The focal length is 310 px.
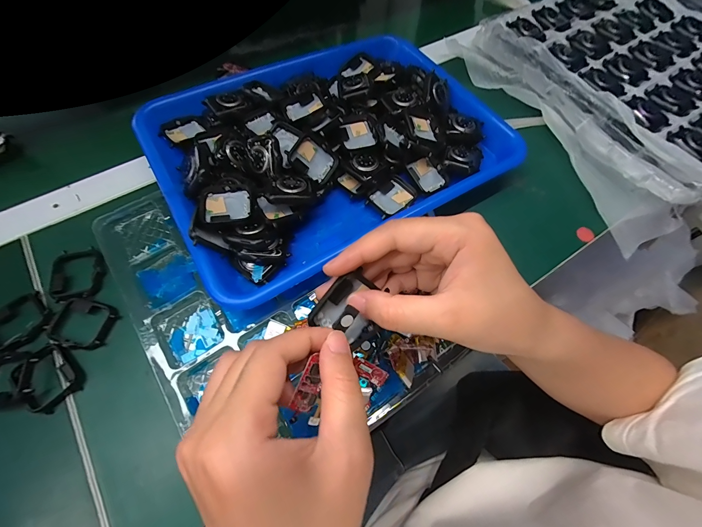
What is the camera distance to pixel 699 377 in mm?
235

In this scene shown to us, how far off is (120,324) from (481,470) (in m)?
0.35

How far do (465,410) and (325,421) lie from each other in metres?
0.27

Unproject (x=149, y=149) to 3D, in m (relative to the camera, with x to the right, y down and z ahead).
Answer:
(-0.184, -0.104, 0.285)

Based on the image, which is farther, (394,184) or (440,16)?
(440,16)

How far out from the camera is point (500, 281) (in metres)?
0.16

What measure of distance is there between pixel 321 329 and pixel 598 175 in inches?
14.13

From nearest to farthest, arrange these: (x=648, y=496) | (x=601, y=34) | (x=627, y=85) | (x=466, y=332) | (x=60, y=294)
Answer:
1. (x=466, y=332)
2. (x=648, y=496)
3. (x=60, y=294)
4. (x=627, y=85)
5. (x=601, y=34)

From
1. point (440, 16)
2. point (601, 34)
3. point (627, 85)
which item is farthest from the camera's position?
point (440, 16)

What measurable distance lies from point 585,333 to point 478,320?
109mm

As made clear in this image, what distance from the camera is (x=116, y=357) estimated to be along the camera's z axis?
252 millimetres

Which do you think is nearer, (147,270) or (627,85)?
(147,270)

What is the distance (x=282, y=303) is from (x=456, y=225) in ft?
0.51

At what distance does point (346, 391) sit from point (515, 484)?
0.25 m

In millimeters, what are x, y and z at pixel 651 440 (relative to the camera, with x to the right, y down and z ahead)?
(208, 123, 216)

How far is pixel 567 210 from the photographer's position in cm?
32.5

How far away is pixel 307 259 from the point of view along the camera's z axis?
10.72 inches

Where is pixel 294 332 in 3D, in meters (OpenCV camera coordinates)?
(-0.027, 0.032, 0.148)

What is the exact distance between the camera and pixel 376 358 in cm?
24.7

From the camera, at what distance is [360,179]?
29.0 cm

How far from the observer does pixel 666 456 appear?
206 mm

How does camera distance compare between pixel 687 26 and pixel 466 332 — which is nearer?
pixel 466 332

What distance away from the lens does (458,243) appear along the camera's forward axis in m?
0.16
